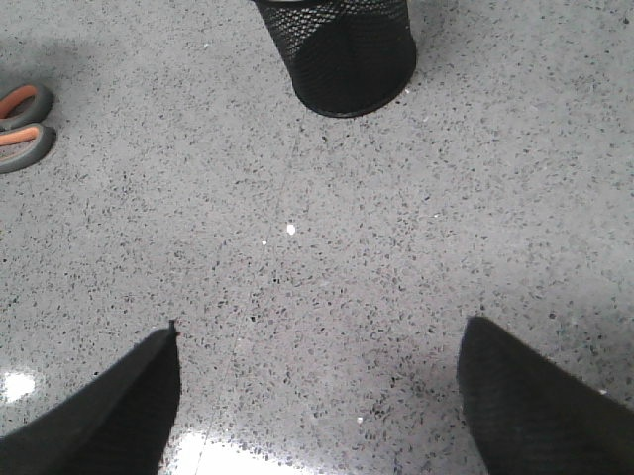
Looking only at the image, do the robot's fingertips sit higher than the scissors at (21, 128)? No.
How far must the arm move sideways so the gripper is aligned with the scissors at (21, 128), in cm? Left: 22.5 centimeters.
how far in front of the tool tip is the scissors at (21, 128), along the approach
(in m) 0.281 meters.
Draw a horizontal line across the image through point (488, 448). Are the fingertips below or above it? Above.
